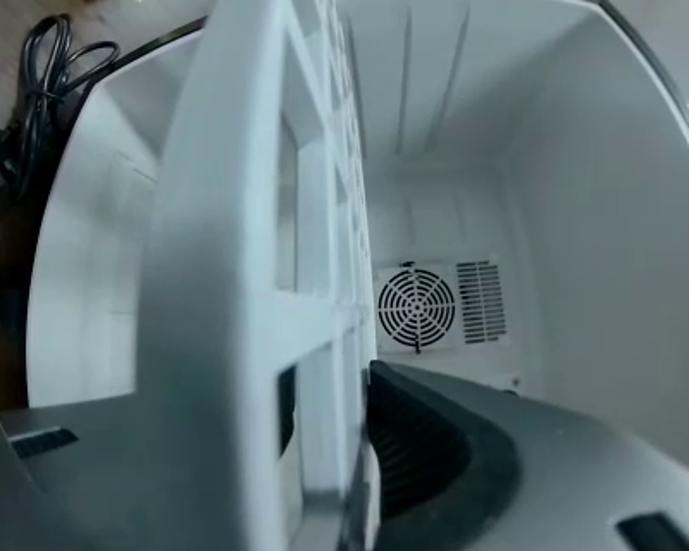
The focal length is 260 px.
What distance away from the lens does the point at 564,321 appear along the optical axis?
209 mm

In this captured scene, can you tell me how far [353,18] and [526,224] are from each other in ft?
0.85

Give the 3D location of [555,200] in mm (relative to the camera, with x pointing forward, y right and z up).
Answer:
(194, 193, 62)

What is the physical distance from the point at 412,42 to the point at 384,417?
0.702 ft

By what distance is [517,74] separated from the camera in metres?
0.15

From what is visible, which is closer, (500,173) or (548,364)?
(548,364)

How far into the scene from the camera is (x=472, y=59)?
0.478ft

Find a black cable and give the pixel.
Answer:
[37,99]

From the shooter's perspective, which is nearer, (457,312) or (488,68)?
(488,68)

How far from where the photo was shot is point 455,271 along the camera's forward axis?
27.2 centimetres

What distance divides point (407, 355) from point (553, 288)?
0.532 ft

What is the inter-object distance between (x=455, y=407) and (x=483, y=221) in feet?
0.86

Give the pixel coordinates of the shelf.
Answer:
(259, 233)

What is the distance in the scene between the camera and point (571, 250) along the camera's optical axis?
0.615 feet

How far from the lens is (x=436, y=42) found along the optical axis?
0.435 ft

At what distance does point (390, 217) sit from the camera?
0.28 meters

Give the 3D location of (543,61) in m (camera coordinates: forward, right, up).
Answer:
(0.136, 0.164, 0.164)

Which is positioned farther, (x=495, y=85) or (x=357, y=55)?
(x=495, y=85)

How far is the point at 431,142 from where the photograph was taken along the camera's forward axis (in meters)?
0.24
